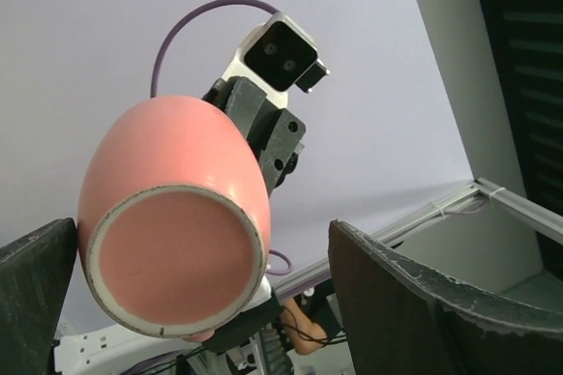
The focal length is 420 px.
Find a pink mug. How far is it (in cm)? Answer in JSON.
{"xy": [172, 209], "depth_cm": 12.8}
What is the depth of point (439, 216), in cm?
87.0
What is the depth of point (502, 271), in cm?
279.5
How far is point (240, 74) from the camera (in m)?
0.305
